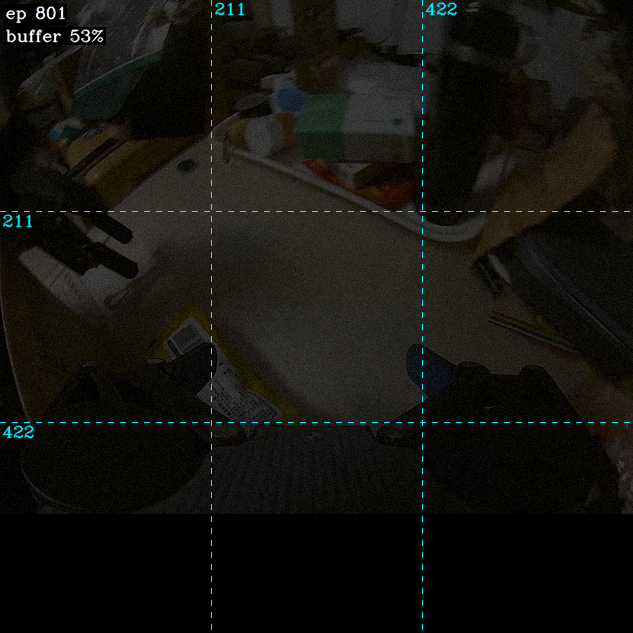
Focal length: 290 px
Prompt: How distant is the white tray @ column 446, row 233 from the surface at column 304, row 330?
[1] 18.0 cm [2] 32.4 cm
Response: 1

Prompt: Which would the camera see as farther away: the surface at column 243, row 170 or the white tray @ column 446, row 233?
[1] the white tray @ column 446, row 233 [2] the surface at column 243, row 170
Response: 2

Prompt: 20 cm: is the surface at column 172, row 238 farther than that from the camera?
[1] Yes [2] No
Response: 1

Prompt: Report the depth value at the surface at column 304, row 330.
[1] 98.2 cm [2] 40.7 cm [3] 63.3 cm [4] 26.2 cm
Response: 4

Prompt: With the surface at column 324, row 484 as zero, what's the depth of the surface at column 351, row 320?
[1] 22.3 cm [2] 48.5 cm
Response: 1

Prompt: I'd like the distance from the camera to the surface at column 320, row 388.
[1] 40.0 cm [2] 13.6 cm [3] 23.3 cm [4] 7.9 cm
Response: 3

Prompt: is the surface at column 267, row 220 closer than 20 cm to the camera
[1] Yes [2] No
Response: 2

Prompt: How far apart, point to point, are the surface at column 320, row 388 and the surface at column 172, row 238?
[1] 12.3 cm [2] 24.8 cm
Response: 2

